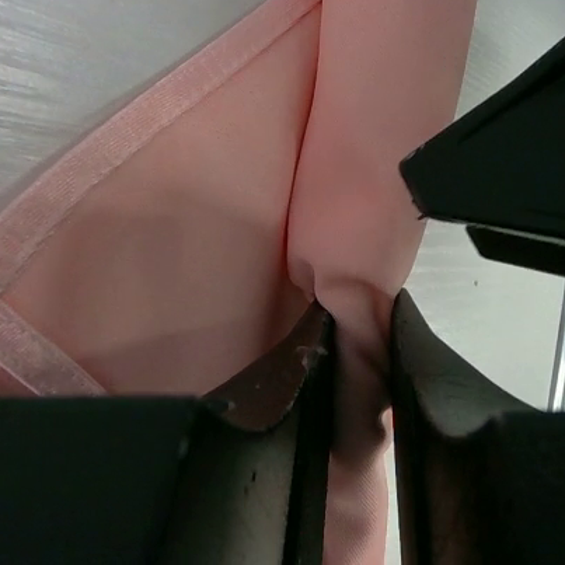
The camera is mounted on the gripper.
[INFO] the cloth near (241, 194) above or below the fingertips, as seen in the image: Above
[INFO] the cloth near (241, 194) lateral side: Left
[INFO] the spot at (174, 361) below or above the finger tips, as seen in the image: Below
